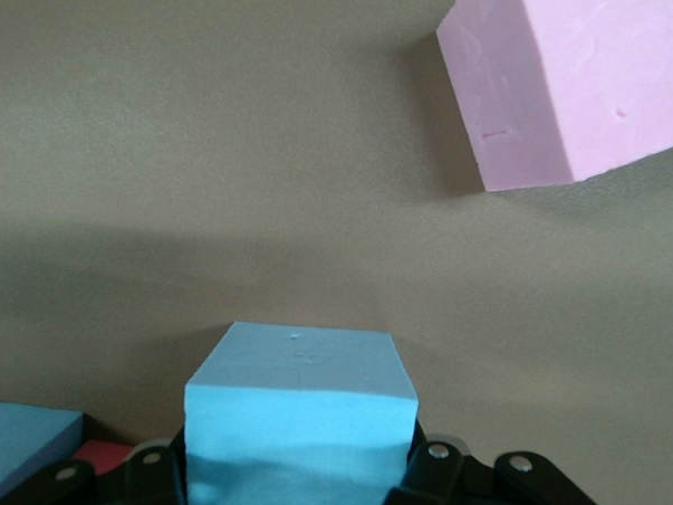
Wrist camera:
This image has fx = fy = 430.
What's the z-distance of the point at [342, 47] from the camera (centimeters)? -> 15.6 cm, roughly.
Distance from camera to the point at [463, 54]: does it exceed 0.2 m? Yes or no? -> no
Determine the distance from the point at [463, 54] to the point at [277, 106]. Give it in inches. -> 2.6 in
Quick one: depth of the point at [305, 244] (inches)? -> Depth: 6.5 in.
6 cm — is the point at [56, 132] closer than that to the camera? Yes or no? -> no
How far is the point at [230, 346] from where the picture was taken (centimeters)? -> About 14.0 cm.
